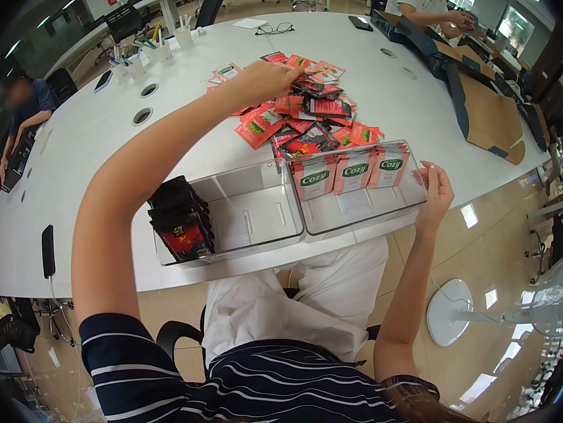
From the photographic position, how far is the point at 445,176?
29.2 centimetres

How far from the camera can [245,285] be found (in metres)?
0.503

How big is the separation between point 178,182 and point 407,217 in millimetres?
375

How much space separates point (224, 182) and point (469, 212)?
1656mm

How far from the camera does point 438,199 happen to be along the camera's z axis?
0.289m

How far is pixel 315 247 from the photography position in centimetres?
33.2

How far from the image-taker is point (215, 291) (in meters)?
0.518

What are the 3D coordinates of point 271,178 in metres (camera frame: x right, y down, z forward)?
(-0.016, -0.054, 0.358)

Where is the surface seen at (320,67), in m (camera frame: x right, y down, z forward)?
(0.103, -0.379, 0.470)

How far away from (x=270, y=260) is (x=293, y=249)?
40mm

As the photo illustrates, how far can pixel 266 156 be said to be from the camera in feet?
1.258

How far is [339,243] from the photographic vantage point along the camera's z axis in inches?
13.19

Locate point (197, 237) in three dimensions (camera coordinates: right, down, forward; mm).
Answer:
(-114, 35, 278)

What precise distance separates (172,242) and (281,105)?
323mm

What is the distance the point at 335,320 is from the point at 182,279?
332 millimetres

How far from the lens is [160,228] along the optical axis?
25.6cm

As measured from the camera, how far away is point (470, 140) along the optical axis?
394 mm
